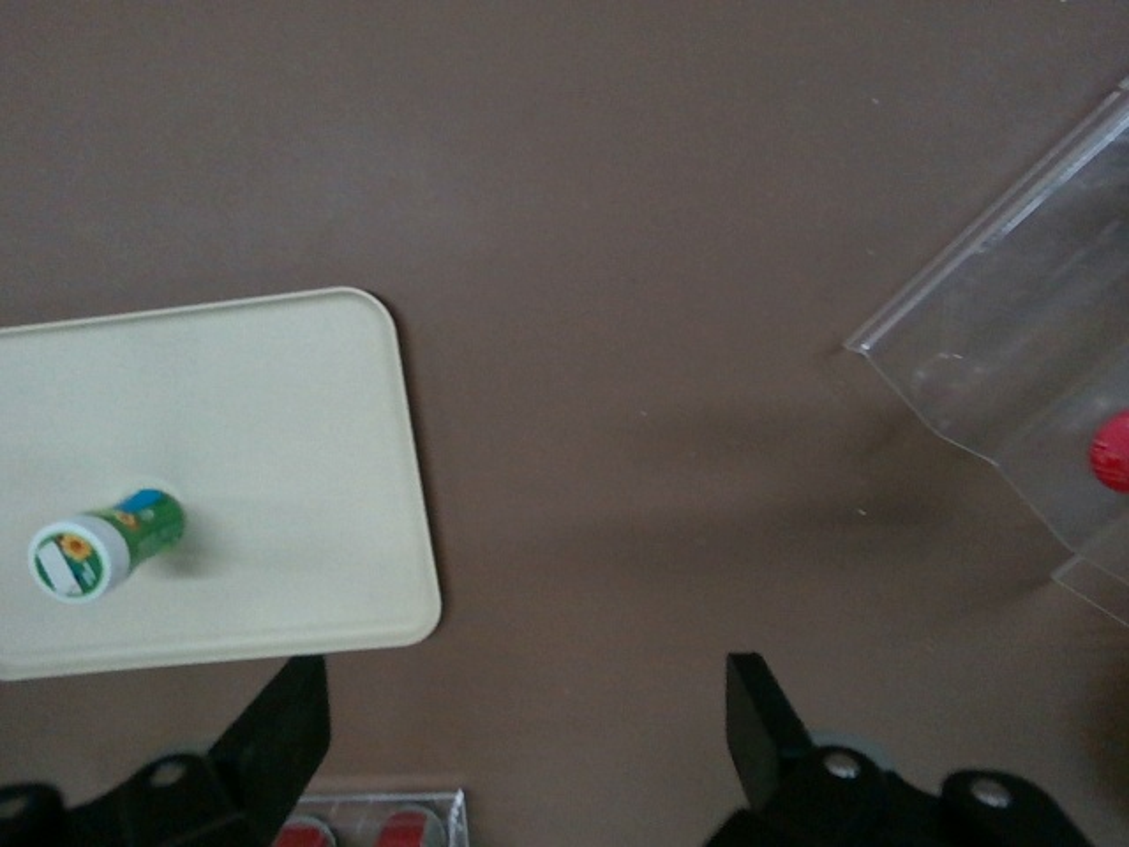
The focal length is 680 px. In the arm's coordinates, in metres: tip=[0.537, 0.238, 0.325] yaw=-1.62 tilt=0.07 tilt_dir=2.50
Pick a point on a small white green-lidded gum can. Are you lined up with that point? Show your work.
Small white green-lidded gum can: at (83, 554)
Going straight down, the gripper lands at: (579, 411)
Error right in the picture ≈ -0.315 m
Error up in the picture ≈ -0.075 m
Picture right, in the arm's axes = (cos(yaw), sin(yaw)) = (cos(-1.62), sin(-1.62)) = (-0.049, -0.999)
Picture up, in the arm's axes = (-sin(yaw), cos(yaw)) = (0.999, -0.049)
Move = error right × picture right + error up × picture up = -0.315 × (-0.049, -0.999) + (-0.075) × (0.999, -0.049) = (-0.059, 0.318) m
Goal = tip + move = (0.537, 0.238) + (-0.059, 0.318) = (0.478, 0.556) m
Length of the move = √((-0.059)² + 0.318²) = 0.323 m
Lined up (within 0.02 m)? 0.323 ≥ 0.02, so no
